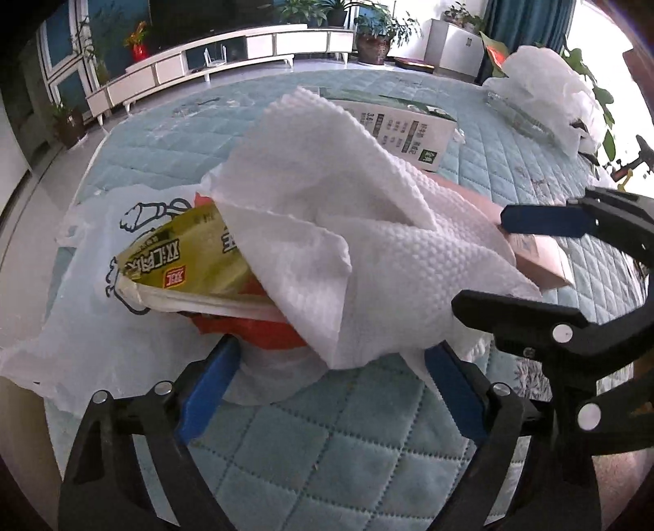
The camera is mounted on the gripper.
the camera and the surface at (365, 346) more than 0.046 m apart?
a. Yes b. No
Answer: a
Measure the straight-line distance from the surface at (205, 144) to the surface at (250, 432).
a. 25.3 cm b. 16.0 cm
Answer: a
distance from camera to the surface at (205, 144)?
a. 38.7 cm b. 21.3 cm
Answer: b
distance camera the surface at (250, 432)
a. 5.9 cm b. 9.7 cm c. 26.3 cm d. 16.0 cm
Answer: b
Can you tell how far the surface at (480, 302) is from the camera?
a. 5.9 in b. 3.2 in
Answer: b
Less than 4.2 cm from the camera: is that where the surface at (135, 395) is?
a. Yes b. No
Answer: b
